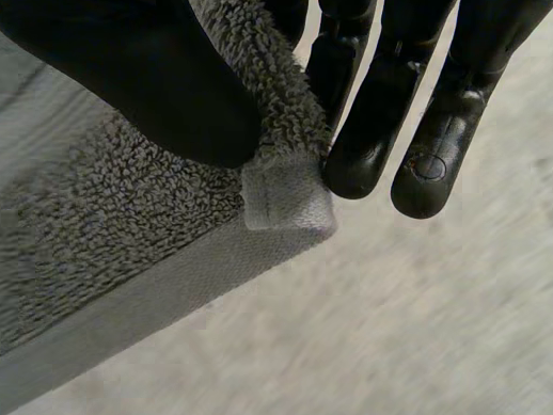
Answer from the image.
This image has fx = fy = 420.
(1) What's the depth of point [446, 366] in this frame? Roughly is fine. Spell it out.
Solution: Fifty-six centimetres
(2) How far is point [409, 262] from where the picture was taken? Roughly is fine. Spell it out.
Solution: Fifty-seven centimetres
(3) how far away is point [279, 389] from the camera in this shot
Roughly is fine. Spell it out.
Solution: Fifty-four centimetres
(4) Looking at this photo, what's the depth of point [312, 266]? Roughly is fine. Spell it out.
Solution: Fifty-six centimetres
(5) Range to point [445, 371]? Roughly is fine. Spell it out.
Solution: Fifty-six centimetres
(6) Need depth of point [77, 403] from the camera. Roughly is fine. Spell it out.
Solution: Fifty-two centimetres
